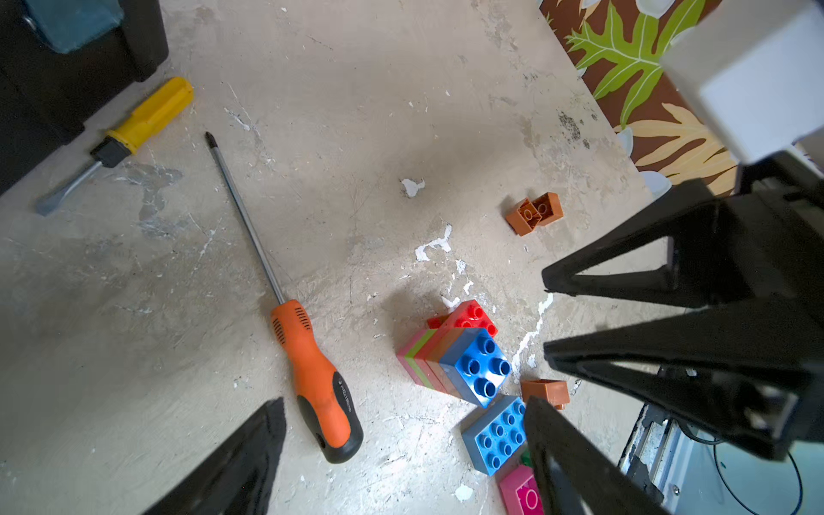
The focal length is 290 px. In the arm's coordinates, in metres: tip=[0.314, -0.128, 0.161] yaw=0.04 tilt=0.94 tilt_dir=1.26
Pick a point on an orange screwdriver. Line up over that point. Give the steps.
Orange screwdriver: pixel (324, 399)
Where the gripper would land: (335, 398)
Gap right in the picture ≈ -0.007 m
Gap up in the picture ≈ -0.001 m
Picture right, in the arm's axes = (cos(yaw), sin(yaw)) = (cos(0.04), sin(0.04)) = (0.999, 0.040)
Picture up, in the arm's axes = (-sin(yaw), cos(yaw)) = (-0.040, 0.999)
Move = gap right · picture right + gap up · picture up = -0.007 · (0.999, 0.040) + (-0.001) · (-0.040, 0.999) = (-0.007, -0.001) m
Goal = tip + move = (0.314, -0.128) + (-0.007, -0.001) = (0.307, -0.129) m
Length of the move = √((-0.007)² + (-0.001)²) = 0.007 m
Lined up before moving (within 0.02 m)? 0.007 < 0.02, so yes
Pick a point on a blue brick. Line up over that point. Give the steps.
Blue brick: pixel (476, 365)
Where the gripper would land: (335, 398)
Gap right in the picture ≈ 0.069 m
Gap up in the picture ≈ 0.017 m
Picture right, in the arm's axes = (cos(yaw), sin(yaw)) = (cos(0.04), sin(0.04)) = (0.999, 0.040)
Picture up, in the arm's axes = (-sin(yaw), cos(yaw)) = (-0.040, 0.999)
Move = gap right · picture right + gap up · picture up = 0.069 · (0.999, 0.040) + 0.017 · (-0.040, 0.999) = (0.068, 0.020) m
Goal = tip + move = (0.314, -0.128) + (0.068, 0.020) = (0.382, -0.108) m
Length of the move = √(0.068² + 0.020²) = 0.071 m
Lined up before moving (within 0.02 m)? 0.071 ≥ 0.02, so no
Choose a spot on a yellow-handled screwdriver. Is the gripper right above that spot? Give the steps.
Yellow-handled screwdriver: pixel (152, 115)
Where the gripper would land: (335, 398)
Gap right in the picture ≈ -0.148 m
Gap up in the picture ≈ 0.179 m
Picture right, in the arm's axes = (cos(yaw), sin(yaw)) = (cos(0.04), sin(0.04)) = (0.999, 0.040)
Picture up, in the arm's axes = (-sin(yaw), cos(yaw)) = (-0.040, 0.999)
Move = gap right · picture right + gap up · picture up = -0.148 · (0.999, 0.040) + 0.179 · (-0.040, 0.999) = (-0.155, 0.173) m
Goal = tip + move = (0.314, -0.128) + (-0.155, 0.173) = (0.159, 0.045) m
Length of the move = √((-0.155)² + 0.173²) = 0.232 m
Lined up (within 0.02 m)? 0.232 ≥ 0.02, so no
